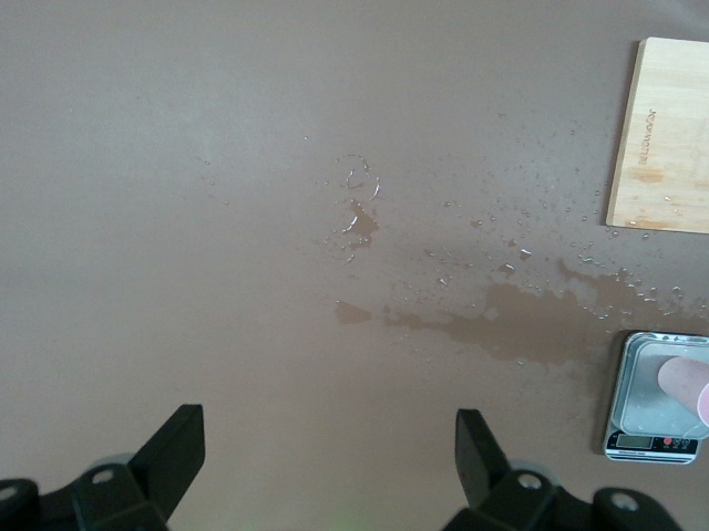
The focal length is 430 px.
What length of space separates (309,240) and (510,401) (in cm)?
38.2

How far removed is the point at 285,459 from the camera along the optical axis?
0.647m

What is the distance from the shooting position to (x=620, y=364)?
0.618 m

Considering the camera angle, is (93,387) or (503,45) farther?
(93,387)

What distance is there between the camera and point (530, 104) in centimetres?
56.1

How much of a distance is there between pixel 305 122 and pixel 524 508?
0.533 meters

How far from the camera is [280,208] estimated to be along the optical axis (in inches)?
22.70

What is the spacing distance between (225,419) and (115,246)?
0.291m

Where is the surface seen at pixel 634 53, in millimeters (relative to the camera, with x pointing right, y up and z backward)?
(359, 282, -553)

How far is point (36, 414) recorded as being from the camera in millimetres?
619

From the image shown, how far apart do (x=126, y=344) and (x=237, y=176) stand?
0.288 meters

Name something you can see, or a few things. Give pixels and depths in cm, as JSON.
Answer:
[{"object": "cup", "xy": [685, 383], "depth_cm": 54.3}]

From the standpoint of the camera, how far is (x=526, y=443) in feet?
2.154

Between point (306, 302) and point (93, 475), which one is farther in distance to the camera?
point (306, 302)

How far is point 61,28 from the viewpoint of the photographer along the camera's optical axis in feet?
1.721

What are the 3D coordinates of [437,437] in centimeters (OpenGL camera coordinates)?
(12.0, -25.4, -64.9)

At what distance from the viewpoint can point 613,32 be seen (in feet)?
1.797

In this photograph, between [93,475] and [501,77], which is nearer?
[93,475]
